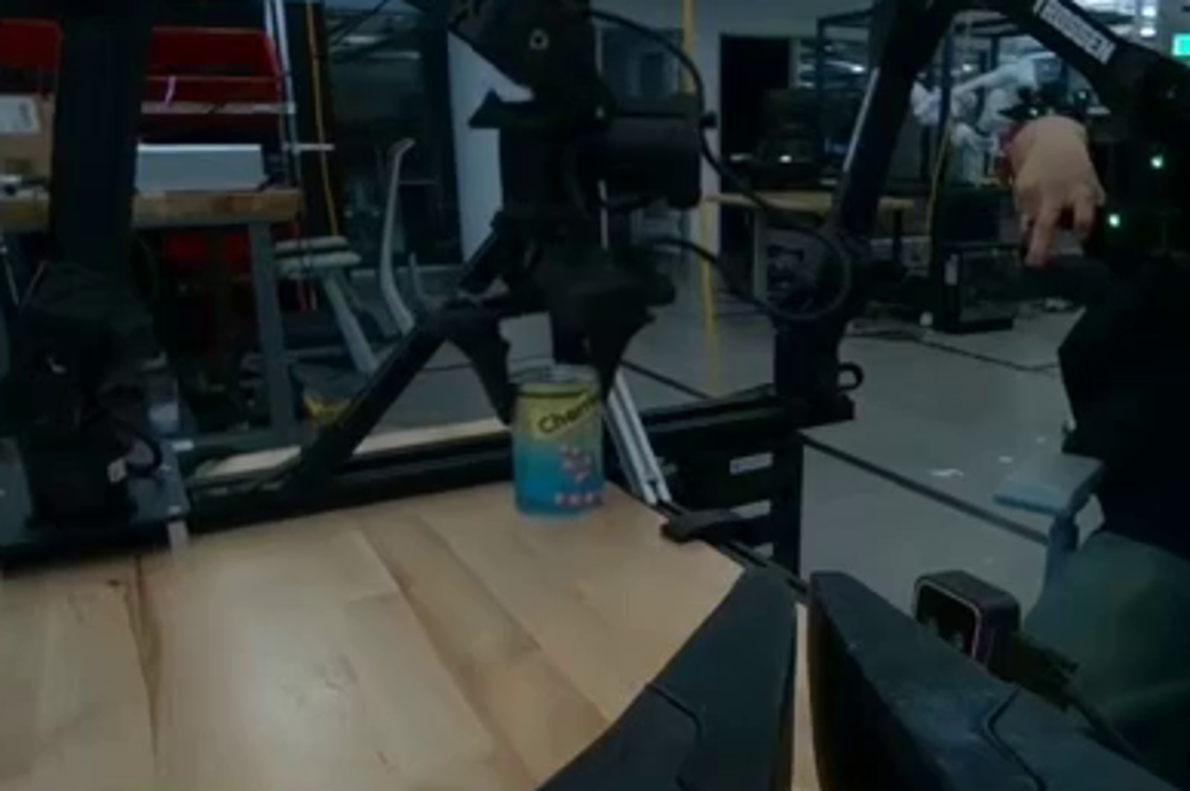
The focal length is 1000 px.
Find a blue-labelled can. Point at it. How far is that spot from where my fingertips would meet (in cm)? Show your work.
Where the fingertips would meet: pixel (818, 627), depth: about 11.0 cm
Blue-labelled can: pixel (556, 400), depth: about 68.7 cm
Ahead = object depth - fingertip depth = 68.7 - 11.0 = 57.7 cm
Right of the fingertips: about -12.7 cm
Down from the fingertips: about -5.6 cm
Total distance = sqrt(ahead^2 + right^2 + down^2) = sqrt(57.7^2 + (-12.7)^2 + (-5.6)^2) = 59.3 cm
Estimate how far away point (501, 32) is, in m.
0.606
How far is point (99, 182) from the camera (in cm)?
60.0
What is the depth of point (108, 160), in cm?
59.7
